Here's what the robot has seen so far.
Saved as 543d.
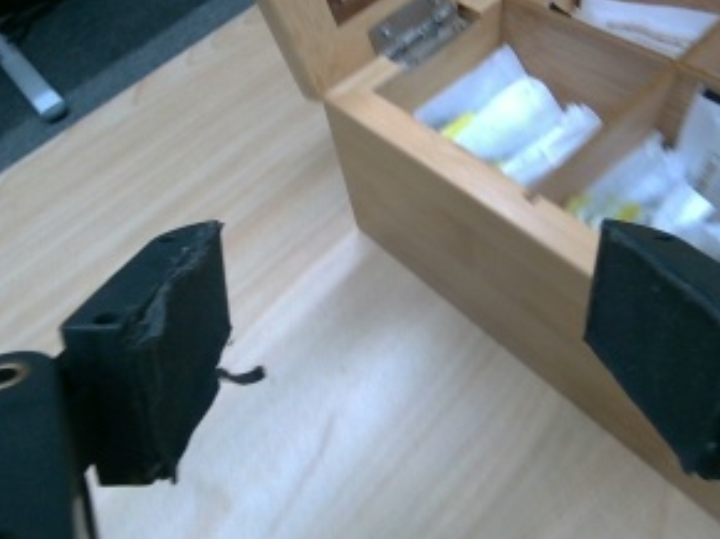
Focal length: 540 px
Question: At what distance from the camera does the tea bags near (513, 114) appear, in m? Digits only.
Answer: 0.197

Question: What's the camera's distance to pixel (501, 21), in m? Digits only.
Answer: 0.200

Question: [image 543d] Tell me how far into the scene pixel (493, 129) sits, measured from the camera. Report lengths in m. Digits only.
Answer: 0.196

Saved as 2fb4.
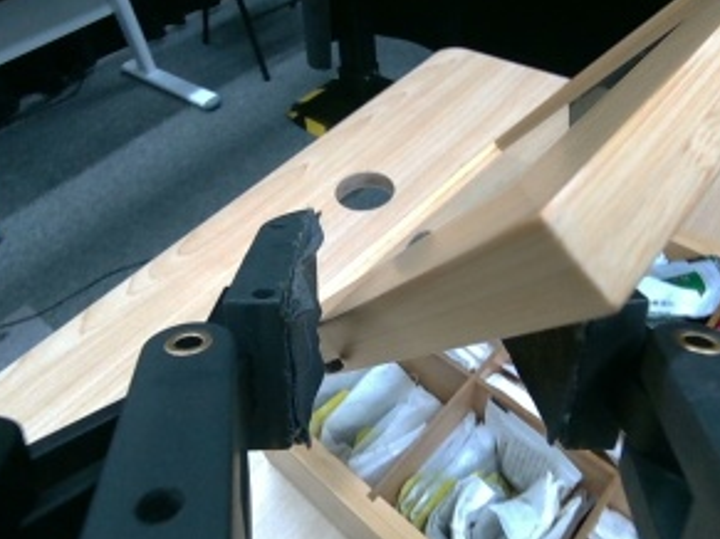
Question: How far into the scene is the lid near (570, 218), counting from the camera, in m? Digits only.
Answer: 0.059

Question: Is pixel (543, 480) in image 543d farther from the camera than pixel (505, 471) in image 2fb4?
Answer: No

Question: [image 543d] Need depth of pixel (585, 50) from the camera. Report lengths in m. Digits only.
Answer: 0.181

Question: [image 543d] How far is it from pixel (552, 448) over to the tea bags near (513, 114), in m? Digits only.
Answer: 0.119

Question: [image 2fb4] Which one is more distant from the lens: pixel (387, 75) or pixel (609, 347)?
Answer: pixel (387, 75)

